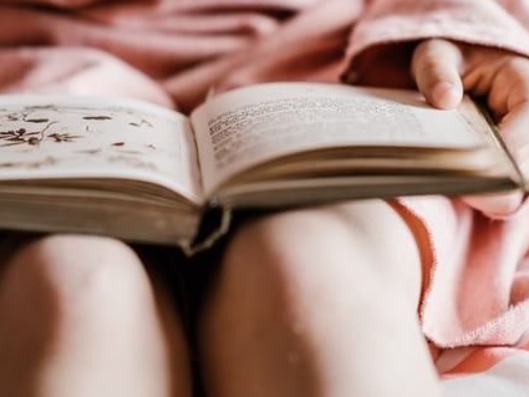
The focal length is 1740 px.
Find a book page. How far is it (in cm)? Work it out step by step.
Pixel: (318, 123)
Edges: (194, 128), (481, 131)
Apparent size = √((481 - 194)² + (131 - 128)²) = 287 px
Actual size ≈ 10.6 cm
Depth = focal length · actual size / apparent size = 1740 · 10.6 / 287 = 64.3 cm
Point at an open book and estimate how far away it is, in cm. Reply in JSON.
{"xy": [189, 159], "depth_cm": 64.4}
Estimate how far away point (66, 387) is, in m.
0.580
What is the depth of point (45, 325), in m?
0.597
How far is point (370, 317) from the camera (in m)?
0.602
